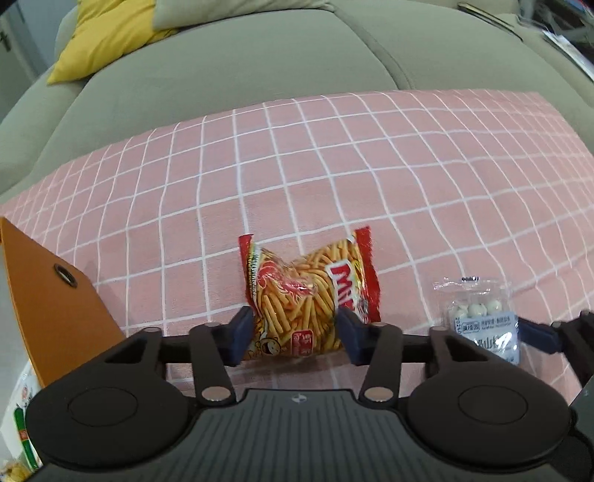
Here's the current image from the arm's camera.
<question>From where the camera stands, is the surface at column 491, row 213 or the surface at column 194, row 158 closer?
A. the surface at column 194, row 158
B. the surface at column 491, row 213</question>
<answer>B</answer>
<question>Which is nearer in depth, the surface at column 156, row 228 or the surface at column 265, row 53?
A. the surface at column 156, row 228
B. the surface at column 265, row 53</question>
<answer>A</answer>
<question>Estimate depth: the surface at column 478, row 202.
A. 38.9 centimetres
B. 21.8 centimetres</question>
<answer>B</answer>
